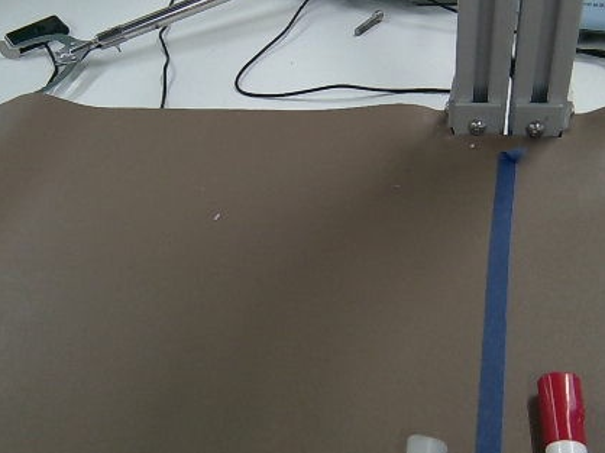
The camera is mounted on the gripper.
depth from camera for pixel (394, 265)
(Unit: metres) 0.353 m.
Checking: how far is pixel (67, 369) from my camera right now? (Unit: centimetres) 33.1 cm.
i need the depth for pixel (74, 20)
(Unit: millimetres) 886 mm.
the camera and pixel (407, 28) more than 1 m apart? Nope.
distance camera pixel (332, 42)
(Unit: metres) 0.749 m.
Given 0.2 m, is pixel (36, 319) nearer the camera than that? Nope.
